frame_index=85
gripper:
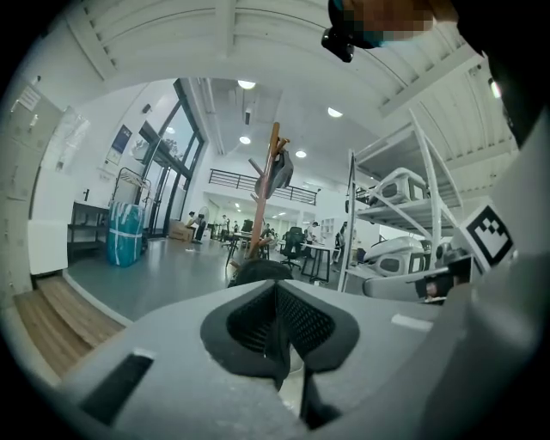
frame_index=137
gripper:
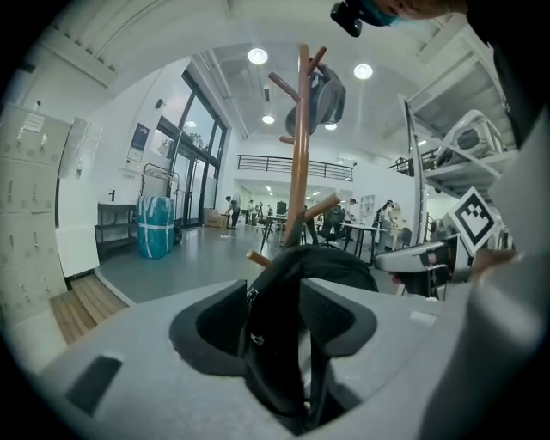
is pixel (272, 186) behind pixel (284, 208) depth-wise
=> yes
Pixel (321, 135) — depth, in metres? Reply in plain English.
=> The depth of pixel (321, 135) is 5.22 metres.
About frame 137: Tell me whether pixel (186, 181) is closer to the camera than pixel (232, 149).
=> yes
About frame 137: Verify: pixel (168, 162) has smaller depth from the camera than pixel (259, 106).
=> yes
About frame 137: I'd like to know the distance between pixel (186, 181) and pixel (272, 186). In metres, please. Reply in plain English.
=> From pixel (186, 181) to pixel (272, 186) it is 3.91 metres.
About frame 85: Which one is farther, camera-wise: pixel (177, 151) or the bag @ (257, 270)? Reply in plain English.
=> Ranking pixel (177, 151) and the bag @ (257, 270) by depth, the farther comes out as pixel (177, 151).
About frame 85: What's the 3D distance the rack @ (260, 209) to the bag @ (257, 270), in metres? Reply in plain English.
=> As the crow flies, the rack @ (260, 209) to the bag @ (257, 270) is 0.23 metres.
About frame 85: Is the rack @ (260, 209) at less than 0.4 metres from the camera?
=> no
